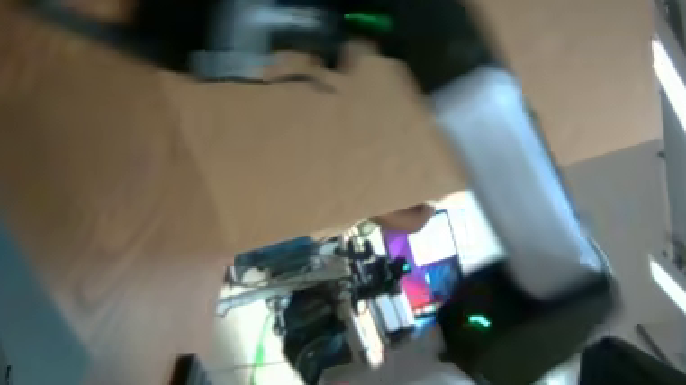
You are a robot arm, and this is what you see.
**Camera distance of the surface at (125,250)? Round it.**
0.68 metres

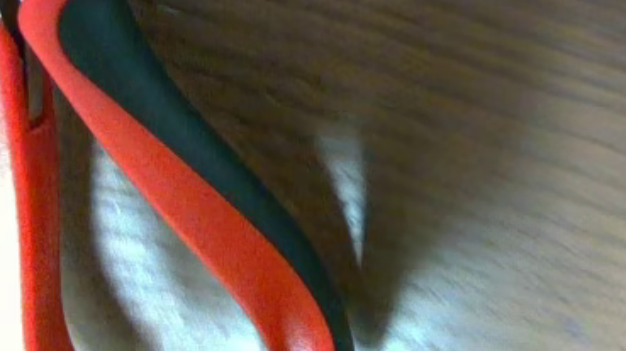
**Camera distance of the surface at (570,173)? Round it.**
0.08 metres

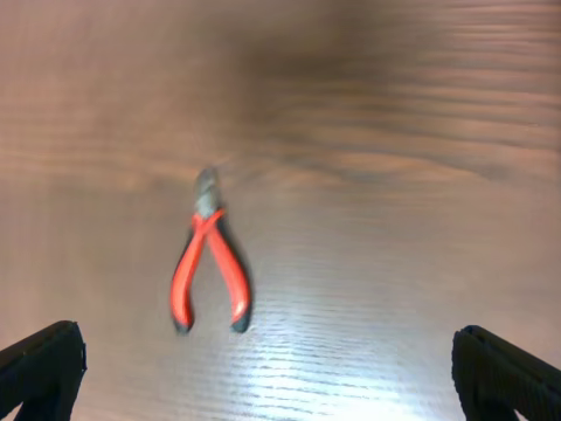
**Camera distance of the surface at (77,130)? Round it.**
0.27 metres

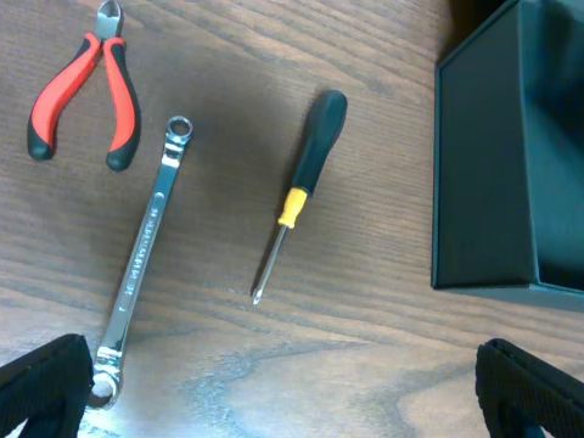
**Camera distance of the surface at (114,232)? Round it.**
0.22 metres

